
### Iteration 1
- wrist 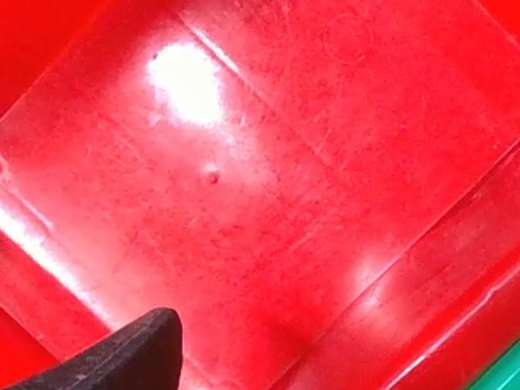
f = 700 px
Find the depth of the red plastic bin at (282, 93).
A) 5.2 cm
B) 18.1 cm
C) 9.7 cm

B) 18.1 cm

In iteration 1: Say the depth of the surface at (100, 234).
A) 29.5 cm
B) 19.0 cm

B) 19.0 cm


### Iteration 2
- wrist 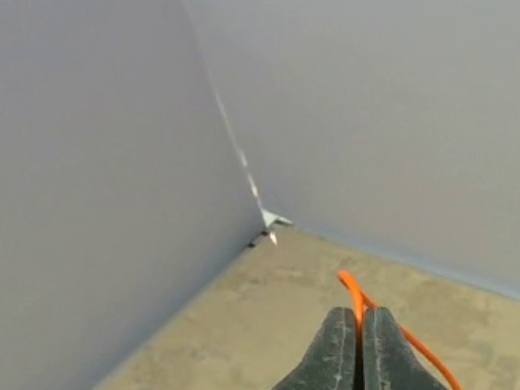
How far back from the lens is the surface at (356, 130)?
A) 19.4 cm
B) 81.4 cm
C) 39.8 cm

B) 81.4 cm

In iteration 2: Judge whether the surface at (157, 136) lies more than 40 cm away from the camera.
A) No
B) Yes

B) Yes

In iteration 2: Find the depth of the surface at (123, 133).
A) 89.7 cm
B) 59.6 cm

A) 89.7 cm

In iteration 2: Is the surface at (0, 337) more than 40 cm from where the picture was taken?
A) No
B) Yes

B) Yes

